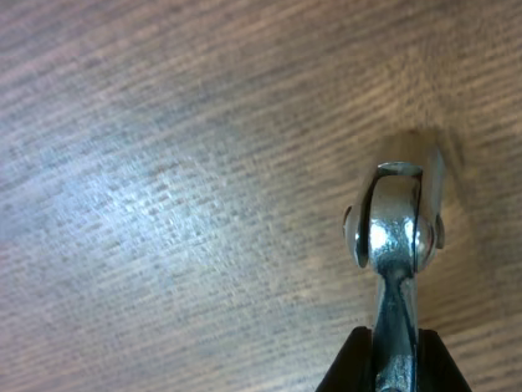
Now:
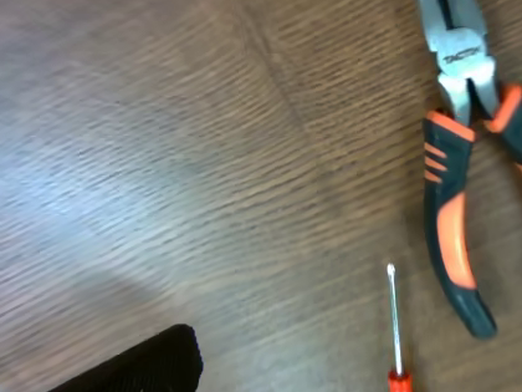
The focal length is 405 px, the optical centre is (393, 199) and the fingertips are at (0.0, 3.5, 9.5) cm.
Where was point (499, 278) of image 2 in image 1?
out of view
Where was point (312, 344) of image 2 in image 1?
out of view
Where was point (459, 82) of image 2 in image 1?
out of view
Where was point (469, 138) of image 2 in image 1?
out of view
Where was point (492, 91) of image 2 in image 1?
out of view
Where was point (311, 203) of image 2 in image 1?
[486, 376]
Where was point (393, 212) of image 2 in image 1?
out of view
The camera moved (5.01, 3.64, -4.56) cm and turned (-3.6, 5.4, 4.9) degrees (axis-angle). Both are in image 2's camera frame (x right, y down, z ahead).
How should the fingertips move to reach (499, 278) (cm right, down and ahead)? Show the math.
Same point in image 1: out of view, so can't triangulate
Depth ~ 16.8 cm
Right of the camera = (x - centre x) * depth / focal length = (499 - 393) * 16.8 / 405 = 4.4 cm
Down from the camera = (y - centre y) * depth / focal length = (278 - 199) * 16.8 / 405 = 3.3 cm
From the fingertips = (right, down, depth) - fingertips = (4.4, 3.3, 16.8) - (0.0, 3.5, 9.5) = (4.4, -0.2, 7.3) cm
Is that point where the fingertips would close? no
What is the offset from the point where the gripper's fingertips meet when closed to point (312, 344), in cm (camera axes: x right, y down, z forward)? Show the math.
Same point in image 1: out of view, so can't triangulate
Depth ~ 17.3 cm
Right of the camera = (x - centre x) * depth / focal length = (312 - 393) * 17.3 / 405 = -3.5 cm
Down from the camera = (y - centre y) * depth / focal length = (344 - 199) * 17.3 / 405 = 6.2 cm
From the fingertips = (right, down, depth) - fingertips = (-3.5, 6.2, 17.3) - (0.0, 3.5, 9.5) = (-3.5, 2.7, 7.8) cm
Is that point where the fingertips would close? no
